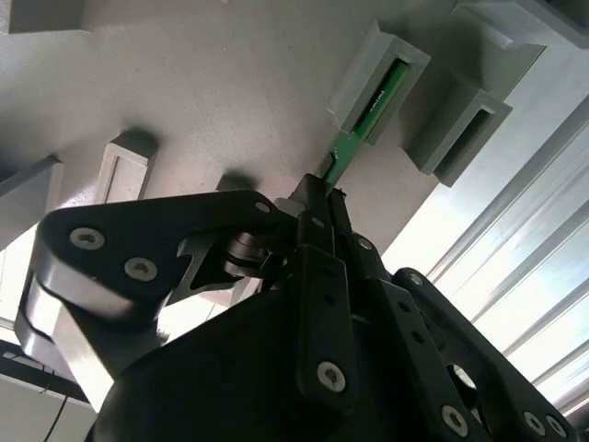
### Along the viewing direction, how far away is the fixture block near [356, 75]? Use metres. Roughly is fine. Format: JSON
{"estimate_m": 0.14}

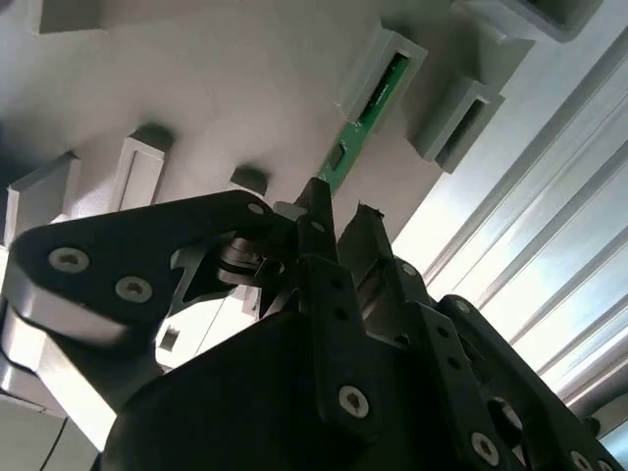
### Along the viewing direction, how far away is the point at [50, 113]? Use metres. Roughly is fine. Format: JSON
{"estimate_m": 0.17}

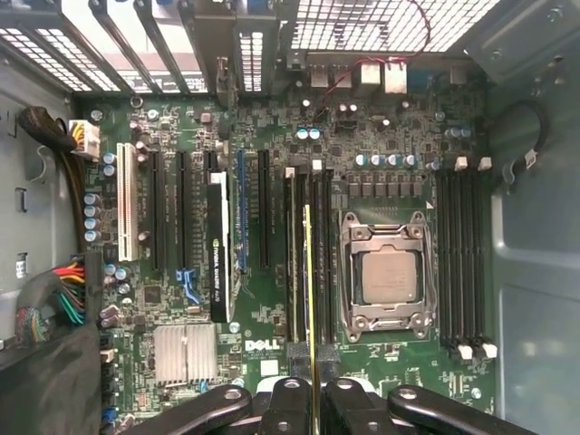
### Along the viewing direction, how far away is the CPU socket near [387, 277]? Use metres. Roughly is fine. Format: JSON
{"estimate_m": 0.28}

